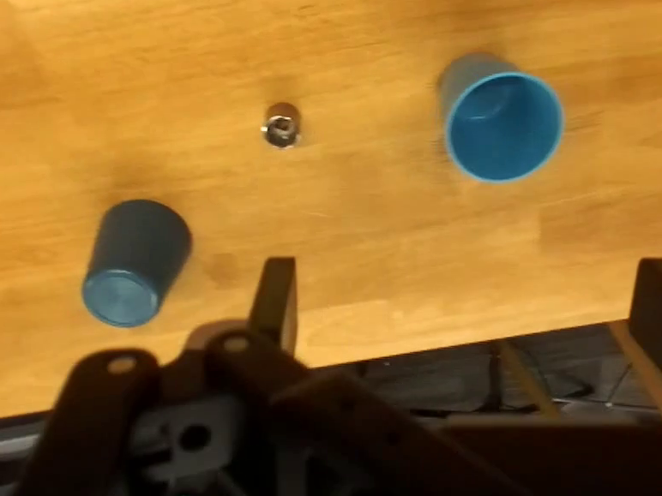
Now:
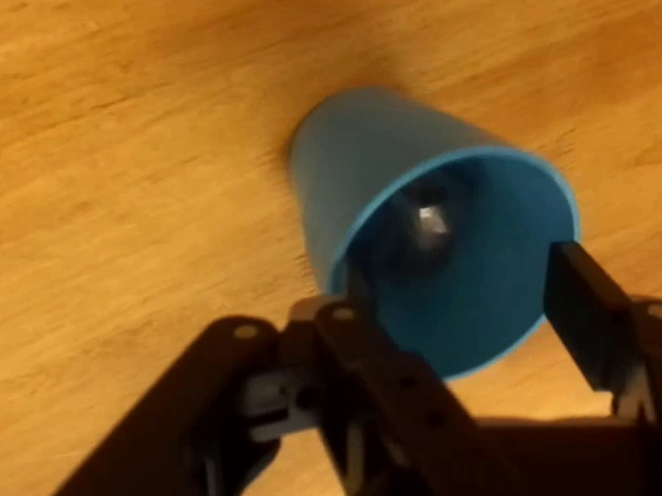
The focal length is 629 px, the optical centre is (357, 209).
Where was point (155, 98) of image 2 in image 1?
[390, 46]
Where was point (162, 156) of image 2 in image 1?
[385, 73]
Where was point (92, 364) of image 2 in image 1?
[326, 166]
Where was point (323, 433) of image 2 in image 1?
on the gripper
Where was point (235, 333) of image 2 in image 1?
on the gripper
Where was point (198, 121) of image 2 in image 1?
[405, 60]
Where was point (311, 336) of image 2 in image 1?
on the gripper
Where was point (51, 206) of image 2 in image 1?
[334, 84]
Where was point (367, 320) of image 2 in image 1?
on the gripper
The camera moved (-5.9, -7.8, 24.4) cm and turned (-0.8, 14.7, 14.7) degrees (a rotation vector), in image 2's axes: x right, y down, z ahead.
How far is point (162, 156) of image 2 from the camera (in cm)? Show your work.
In image 1: (385, 73)
Lens distortion: small
Without the rotation = (385, 73) rotated by (0.8, -14.7, -14.7) degrees = (185, 78)
Parallax in y = 78 - 156 = -78 px
Pixels from centre = 78 - 209 = -131 px
Depth = (focal length × move down - pixels from centre × move ahead) / parallax = (629 × (-7.8) - (-131) × 24.4) / (-78) = (-4906.2 - (-3196.4)) / (-78) = -1709.8 / (-78) = 21.9 cm
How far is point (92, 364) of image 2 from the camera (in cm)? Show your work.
In image 1: (326, 166)
Lens distortion: small
Without the rotation = (326, 166) rotated by (0.8, -14.7, -14.7) degrees = (148, 186)
Parallax in y = 186 - 364 = -178 px
Pixels from centre = 186 - 209 = -23 px
Depth = (focal length × move down - pixels from centre × move ahead) / parallax = (629 × (-7.8) - (-23) × 24.4) / (-178) = (-4906.2 - (-561.2)) / (-178) = -4345 / (-178) = 24.4 cm
